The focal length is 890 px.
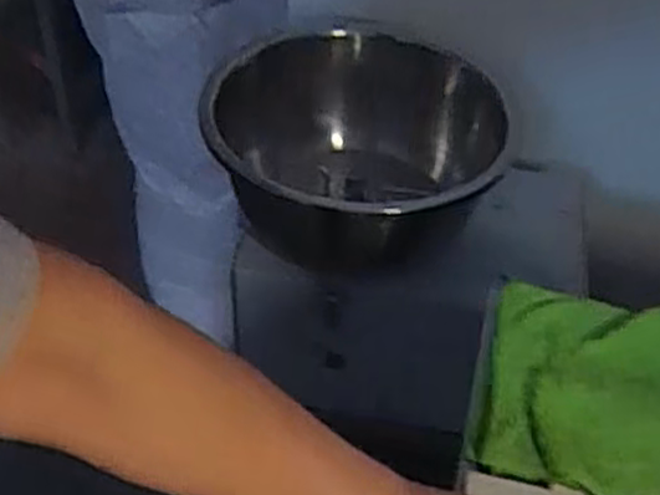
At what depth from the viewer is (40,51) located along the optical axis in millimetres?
2091

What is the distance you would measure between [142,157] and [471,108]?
25.40 inches

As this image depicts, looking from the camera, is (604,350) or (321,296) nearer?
(604,350)

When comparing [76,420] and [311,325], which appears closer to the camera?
[76,420]

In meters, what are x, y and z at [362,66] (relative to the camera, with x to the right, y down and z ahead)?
(0.048, -0.270, 1.337)

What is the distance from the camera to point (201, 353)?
1.361ft

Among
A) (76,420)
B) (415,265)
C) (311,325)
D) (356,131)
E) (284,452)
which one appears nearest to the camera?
(76,420)

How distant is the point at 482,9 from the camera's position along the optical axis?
1.294 meters

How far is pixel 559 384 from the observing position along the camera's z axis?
693 mm

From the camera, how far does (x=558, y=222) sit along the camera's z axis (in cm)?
127.4

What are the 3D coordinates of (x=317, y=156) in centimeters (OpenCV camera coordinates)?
(-1.8, -12.9, 126.1)

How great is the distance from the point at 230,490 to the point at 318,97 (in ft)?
2.930

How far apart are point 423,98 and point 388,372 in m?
0.425

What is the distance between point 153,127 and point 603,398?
1060mm

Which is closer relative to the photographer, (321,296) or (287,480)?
(287,480)

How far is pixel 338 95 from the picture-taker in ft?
4.203

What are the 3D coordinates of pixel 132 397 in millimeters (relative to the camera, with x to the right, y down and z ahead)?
(-87, 66, 392)

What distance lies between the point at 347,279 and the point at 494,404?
43.4 cm

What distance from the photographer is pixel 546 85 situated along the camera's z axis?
1.396 meters

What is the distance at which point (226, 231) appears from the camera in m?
1.545

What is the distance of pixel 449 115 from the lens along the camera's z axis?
1.325 meters

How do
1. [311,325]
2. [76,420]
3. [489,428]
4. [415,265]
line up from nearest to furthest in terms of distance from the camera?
1. [76,420]
2. [489,428]
3. [415,265]
4. [311,325]

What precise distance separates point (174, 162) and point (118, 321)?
1175mm
